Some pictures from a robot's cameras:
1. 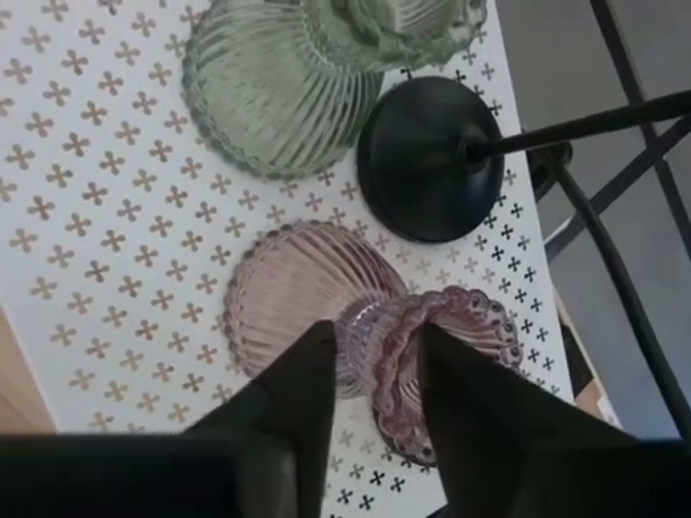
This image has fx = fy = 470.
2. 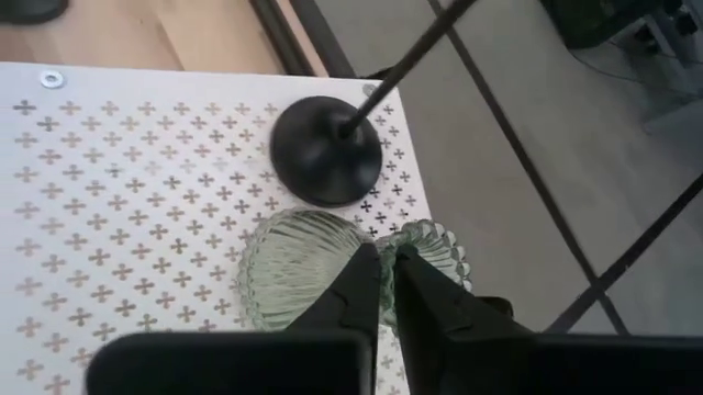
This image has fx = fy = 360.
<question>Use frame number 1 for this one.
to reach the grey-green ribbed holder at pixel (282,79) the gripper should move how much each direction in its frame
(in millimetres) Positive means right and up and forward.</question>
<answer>-28, +58, +78</answer>
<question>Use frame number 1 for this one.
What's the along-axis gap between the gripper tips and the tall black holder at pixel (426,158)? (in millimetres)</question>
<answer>88</answer>
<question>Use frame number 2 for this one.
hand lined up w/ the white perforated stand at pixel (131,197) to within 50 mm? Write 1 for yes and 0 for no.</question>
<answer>0</answer>
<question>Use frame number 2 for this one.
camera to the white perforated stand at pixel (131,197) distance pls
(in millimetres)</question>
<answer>168</answer>
